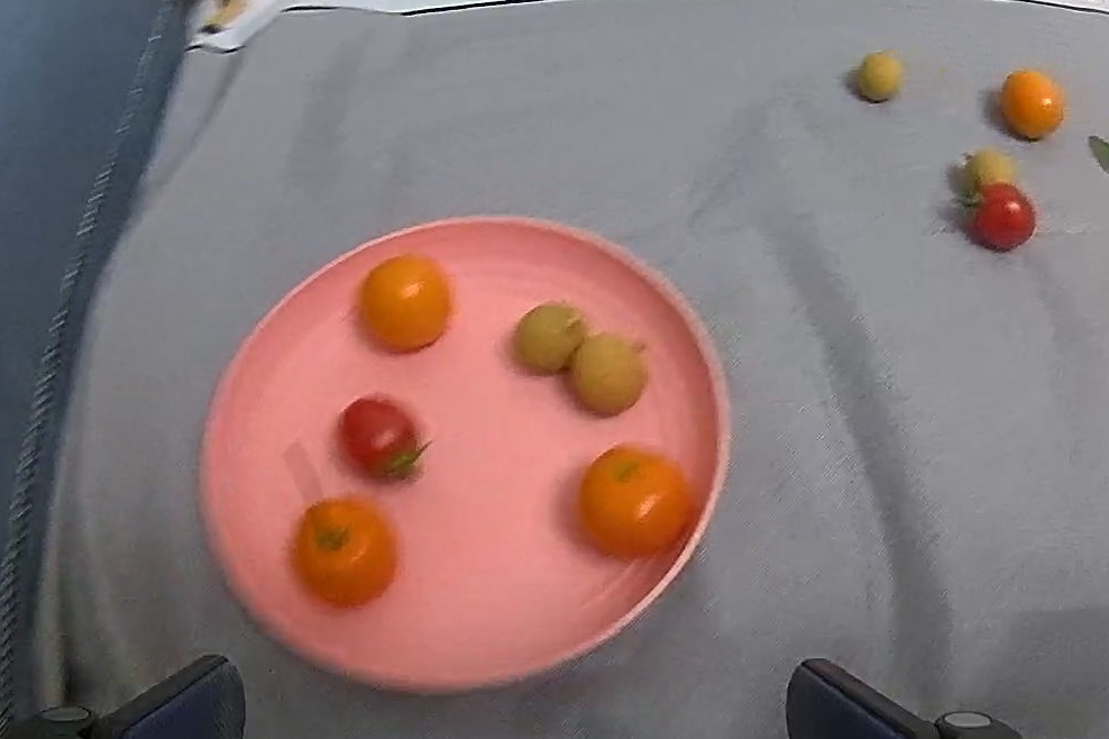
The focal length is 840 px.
Query: Which way would a fan aimed from the tan fruit at column 877, row 75 at the red tomato at column 378, row 435 push the air, left or right as seen by the camera?
Result: Left
Query: Asked which side of the tan fruit at column 877, row 75 the small green leaf at column 1105, row 155 is on, which answer would be a lie, right or left?
Result: Left
Query: If the wrist rolled 180 degrees so the camera is upside down, would the red tomato at column 378, row 435 show up to the left or right of the orange fruit at column 1029, row 103?
Result: Right
